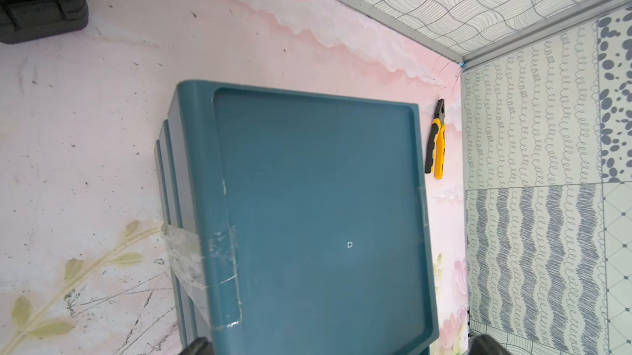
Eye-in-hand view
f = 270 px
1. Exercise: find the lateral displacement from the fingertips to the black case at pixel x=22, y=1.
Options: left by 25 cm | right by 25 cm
left by 25 cm
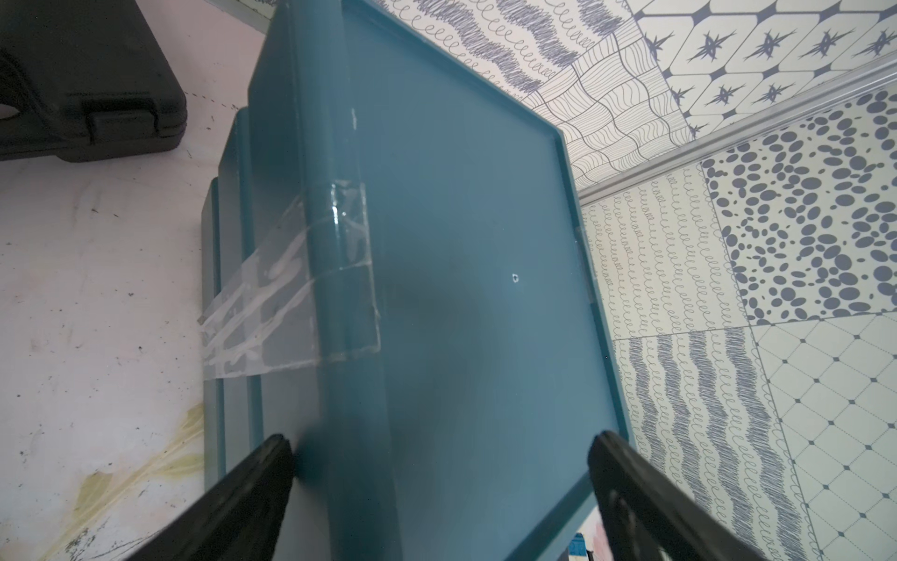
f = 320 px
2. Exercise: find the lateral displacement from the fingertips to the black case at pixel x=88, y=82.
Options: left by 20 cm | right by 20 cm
left by 20 cm
